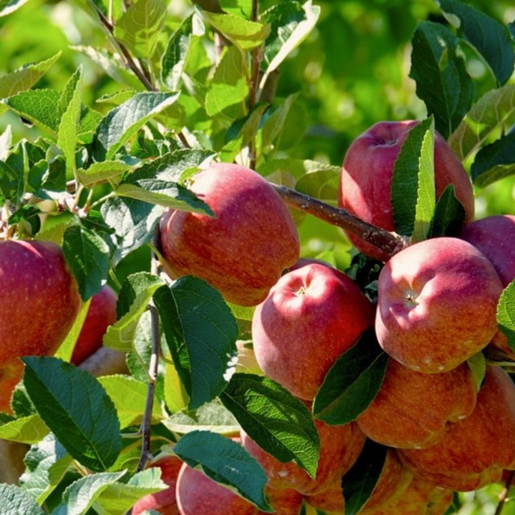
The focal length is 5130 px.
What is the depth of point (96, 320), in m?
2.882
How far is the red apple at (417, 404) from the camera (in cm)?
261.3
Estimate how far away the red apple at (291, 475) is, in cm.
265.7
